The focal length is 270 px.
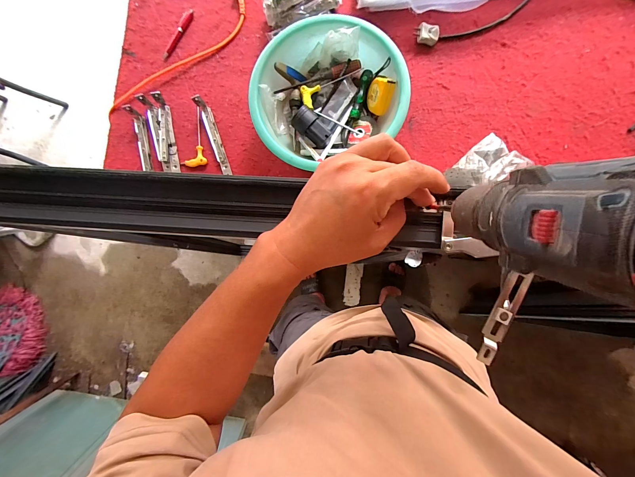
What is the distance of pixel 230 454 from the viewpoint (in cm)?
22.0

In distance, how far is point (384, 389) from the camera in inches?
11.61

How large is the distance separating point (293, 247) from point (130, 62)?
0.798m

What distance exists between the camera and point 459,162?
0.599m

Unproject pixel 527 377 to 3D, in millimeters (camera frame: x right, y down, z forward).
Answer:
(1091, 722, 1419)

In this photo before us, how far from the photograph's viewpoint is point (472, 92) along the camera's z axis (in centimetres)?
63.2

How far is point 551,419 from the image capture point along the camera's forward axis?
1.390 meters

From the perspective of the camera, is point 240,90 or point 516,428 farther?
point 240,90

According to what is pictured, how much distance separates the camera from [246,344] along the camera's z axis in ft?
0.933

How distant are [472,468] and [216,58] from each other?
0.882m

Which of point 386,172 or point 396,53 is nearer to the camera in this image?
point 386,172

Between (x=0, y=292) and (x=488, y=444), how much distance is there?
7.697ft

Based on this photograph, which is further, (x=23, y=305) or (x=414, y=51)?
(x=23, y=305)

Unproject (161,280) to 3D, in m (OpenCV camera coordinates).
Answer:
(-0.864, 0.233, 1.510)

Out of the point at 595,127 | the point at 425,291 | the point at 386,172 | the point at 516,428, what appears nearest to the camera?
the point at 386,172

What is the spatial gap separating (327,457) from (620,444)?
80.90 inches

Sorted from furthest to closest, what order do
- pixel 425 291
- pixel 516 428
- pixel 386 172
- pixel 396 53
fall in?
pixel 425 291
pixel 396 53
pixel 516 428
pixel 386 172

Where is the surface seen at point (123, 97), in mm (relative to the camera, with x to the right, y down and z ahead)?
(-492, -357, 691)

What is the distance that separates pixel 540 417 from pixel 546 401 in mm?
87

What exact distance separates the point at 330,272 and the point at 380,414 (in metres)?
1.178

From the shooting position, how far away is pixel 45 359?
1.577 metres

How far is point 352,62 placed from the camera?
603 millimetres

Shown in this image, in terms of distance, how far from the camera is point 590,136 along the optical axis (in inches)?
23.60
